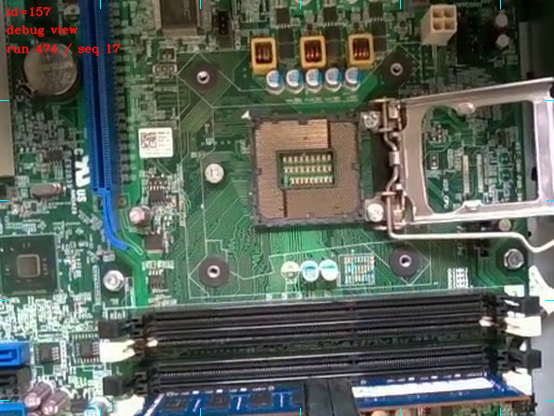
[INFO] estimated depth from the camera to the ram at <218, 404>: 0.171 metres.
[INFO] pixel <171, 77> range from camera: 0.194 metres.
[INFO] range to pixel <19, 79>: 0.193 metres.
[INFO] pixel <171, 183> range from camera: 0.192 metres.
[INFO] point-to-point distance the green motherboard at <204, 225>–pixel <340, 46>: 0.087 metres.
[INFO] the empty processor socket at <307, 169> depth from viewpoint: 0.191 metres.
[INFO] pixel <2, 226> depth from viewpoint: 0.192 metres.
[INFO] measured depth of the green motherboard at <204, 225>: 0.191 metres.
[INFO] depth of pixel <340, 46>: 0.193 metres.
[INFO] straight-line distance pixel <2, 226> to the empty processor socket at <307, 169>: 0.120 metres.
